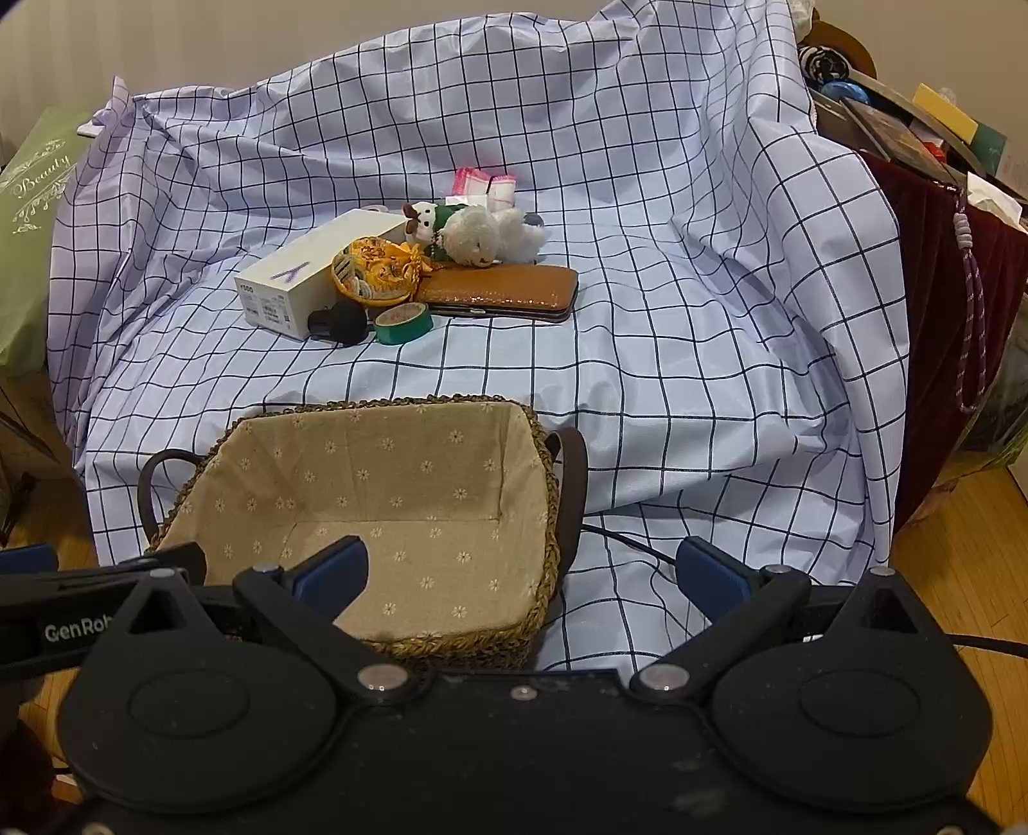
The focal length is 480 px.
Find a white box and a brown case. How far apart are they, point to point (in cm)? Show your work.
White box: at (290, 282), depth ≈ 37.8 cm
Brown case: at (533, 291), depth ≈ 40.8 cm
Gap across the image ≈ 21.6 cm
Depth gap = 40.8 - 37.8 = 3.0 cm
Straight-line distance = √(gap across the image² + depth gap²) = √(21.6² + 3.0²) = 21.8 cm
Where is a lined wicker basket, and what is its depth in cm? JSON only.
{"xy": [451, 497], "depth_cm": 36.0}
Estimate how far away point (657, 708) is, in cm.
5.0
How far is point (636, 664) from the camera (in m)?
0.240
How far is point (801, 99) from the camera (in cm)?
32.5
